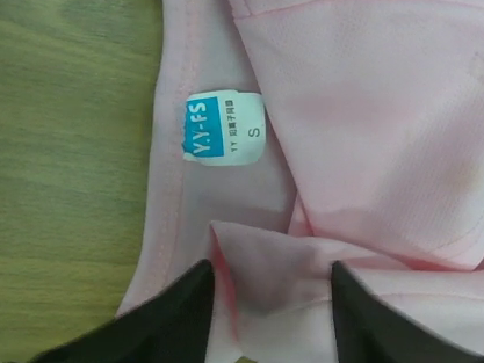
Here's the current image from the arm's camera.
**How far off is the small white-and-blue neck label at 223,126 from the hand's fingertips?
a) 52 millimetres
b) 202 millimetres
c) 102 millimetres**
a

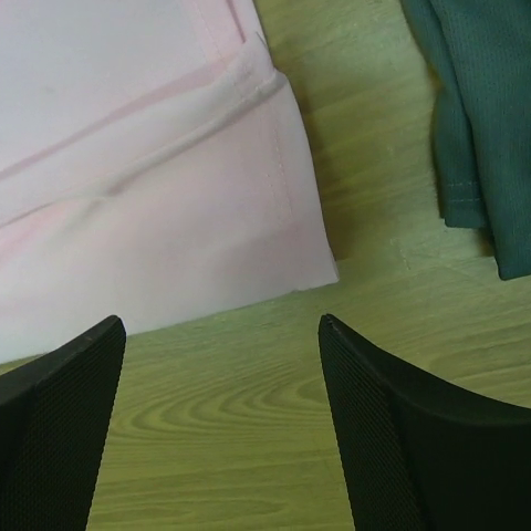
**How far off is the dark grey cotton t-shirt at 510,134 from the hand's fingertips?
a) 119 millimetres
b) 200 millimetres**
a

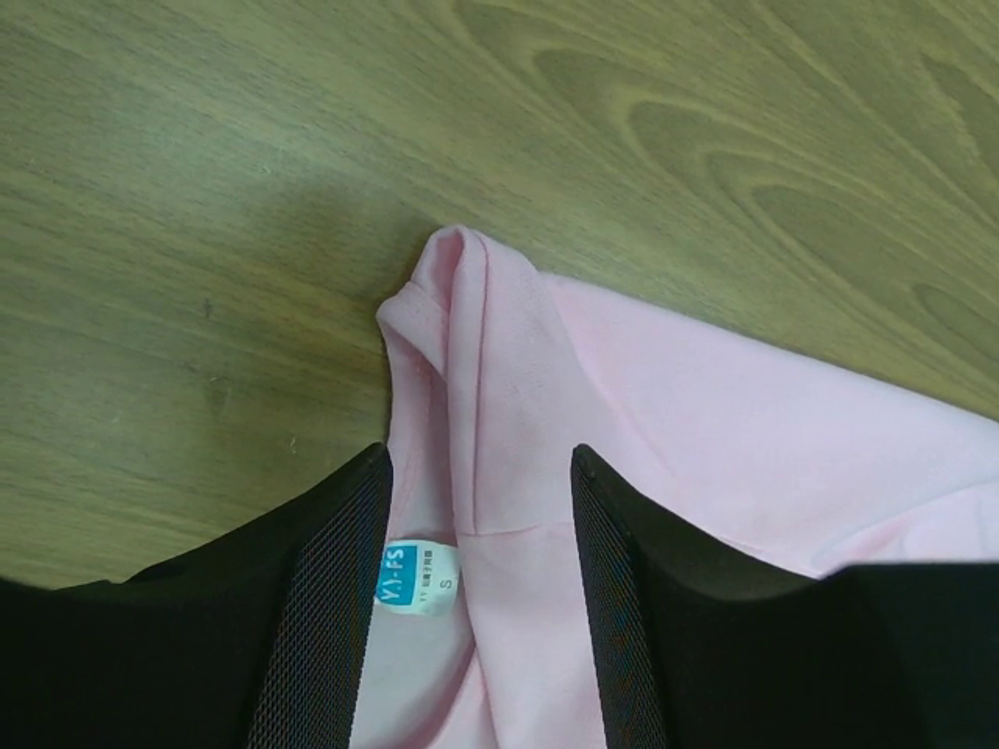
**How far off is the small blue-and-white label at 420,576 from the hand's fingertips?
a) 442 millimetres
b) 246 millimetres
c) 76 millimetres
d) 137 millimetres**
c

